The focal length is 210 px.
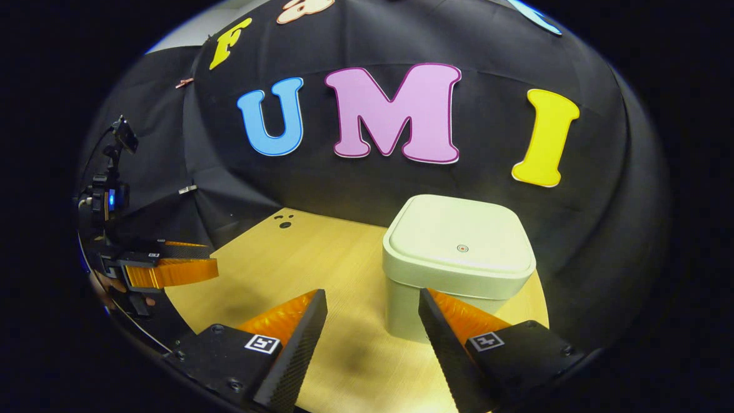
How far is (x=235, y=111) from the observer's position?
1.950 ft

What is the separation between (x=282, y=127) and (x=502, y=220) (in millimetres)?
681

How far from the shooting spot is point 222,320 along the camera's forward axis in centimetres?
31.4

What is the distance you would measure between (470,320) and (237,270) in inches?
25.23

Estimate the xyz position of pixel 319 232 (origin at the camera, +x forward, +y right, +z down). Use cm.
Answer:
(73.5, -17.6, 10.9)

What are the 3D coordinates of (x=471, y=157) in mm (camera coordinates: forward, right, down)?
(446, 259, -140)

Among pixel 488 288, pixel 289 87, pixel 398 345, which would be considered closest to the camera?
pixel 488 288

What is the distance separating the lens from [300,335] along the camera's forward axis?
0.260 ft

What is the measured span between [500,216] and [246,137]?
86.3 cm

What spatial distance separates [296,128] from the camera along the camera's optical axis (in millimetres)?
580

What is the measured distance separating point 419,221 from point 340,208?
0.497 m

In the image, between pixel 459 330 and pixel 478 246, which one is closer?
pixel 459 330

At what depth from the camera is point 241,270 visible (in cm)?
50.6

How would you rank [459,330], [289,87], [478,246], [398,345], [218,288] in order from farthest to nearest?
1. [289,87]
2. [218,288]
3. [398,345]
4. [478,246]
5. [459,330]

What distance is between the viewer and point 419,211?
304 millimetres

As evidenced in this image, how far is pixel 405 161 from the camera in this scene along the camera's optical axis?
526 millimetres

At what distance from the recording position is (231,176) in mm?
856

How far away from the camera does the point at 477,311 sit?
0.097 metres

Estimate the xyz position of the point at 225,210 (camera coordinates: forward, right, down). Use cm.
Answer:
(86.9, -73.9, 2.0)

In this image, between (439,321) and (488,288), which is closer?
(439,321)

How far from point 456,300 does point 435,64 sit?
509mm

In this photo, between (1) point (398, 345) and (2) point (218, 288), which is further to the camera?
(2) point (218, 288)

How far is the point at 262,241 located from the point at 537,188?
90.9 cm
